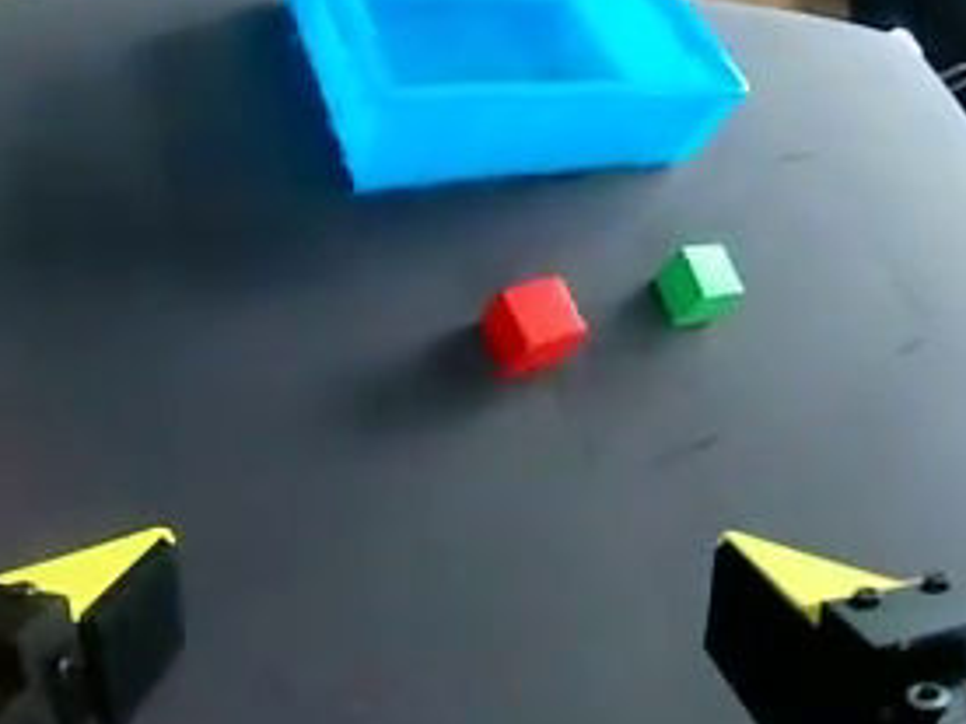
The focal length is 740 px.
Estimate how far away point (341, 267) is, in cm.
32.7
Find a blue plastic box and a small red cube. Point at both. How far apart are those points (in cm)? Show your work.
Blue plastic box: pixel (491, 40), depth ~ 44.4 cm
Small red cube: pixel (530, 327), depth ~ 30.4 cm
Gap in the image plane ~ 16.8 cm
Depth gap = 44.4 - 30.4 = 14.0 cm
Total distance = sqrt(gap in the image plane**2 + depth gap**2) = sqrt(16.8**2 + 14.0**2) = 21.9 cm
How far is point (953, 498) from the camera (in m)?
0.36
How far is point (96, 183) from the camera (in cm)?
31.1
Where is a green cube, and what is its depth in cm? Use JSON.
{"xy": [701, 285], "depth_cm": 34.8}
